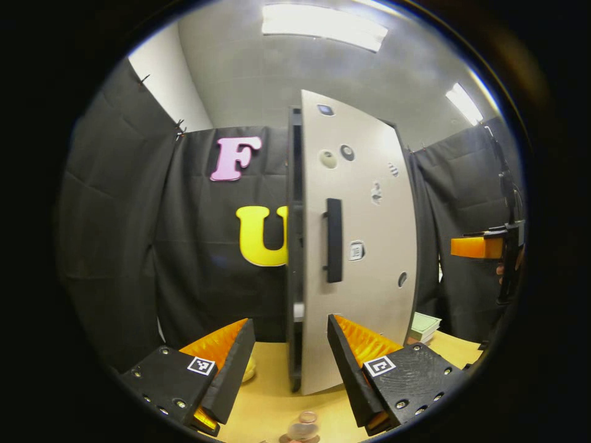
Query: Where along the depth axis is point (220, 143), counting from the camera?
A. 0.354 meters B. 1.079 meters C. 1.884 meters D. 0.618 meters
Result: B
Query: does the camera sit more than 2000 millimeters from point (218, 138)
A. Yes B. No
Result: B
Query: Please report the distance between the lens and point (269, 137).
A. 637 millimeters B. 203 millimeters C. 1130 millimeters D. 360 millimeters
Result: C
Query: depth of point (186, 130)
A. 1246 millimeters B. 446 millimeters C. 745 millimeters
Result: A
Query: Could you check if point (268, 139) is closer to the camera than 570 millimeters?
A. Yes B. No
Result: B
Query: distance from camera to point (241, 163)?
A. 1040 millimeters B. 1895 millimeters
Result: A
